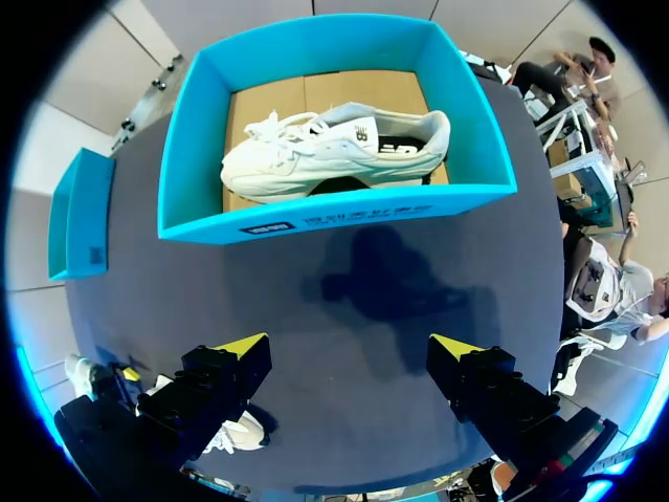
**Question:** As seen in the photo, which lies farther from the camera: the point at x=233, y=306 or the point at x=280, y=129?
**Answer:** point at x=233, y=306

**Question:** Which sits closer to the camera, the point at x=347, y=415 or the point at x=200, y=108, in this frame?
**Answer:** point at x=200, y=108

**Question:** Is distance camera to the point at x=206, y=339 smaller than 0.5m? Answer yes or no.
**Answer:** yes

**Question:** Let me know the depth of the point at x=407, y=300. Measure in m. Just the number.
**Answer:** 0.300

**Question:** Find the distance between the point at x=417, y=259 and the camera. Measure in m. Just the number.
**Answer:** 0.301

**Question:** Based on this photo, what's the distance between the point at x=200, y=108 and the point at x=417, y=259 (m)? Just the number.
**Answer:** 0.392

